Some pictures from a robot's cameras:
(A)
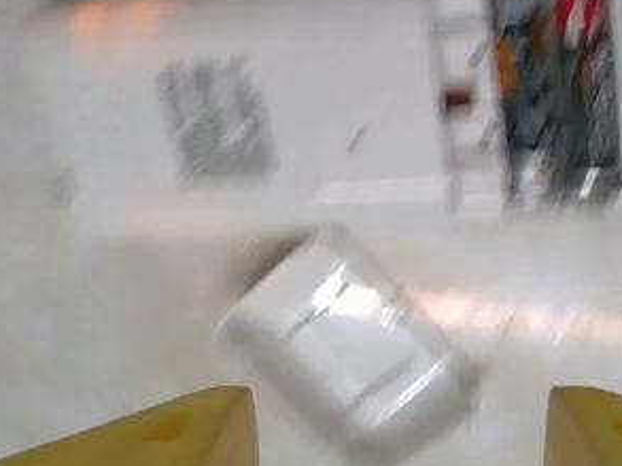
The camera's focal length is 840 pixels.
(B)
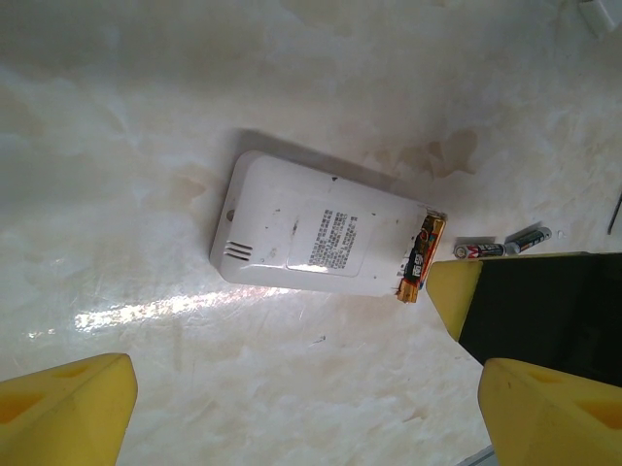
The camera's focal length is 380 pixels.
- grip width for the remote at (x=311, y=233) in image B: 50 millimetres
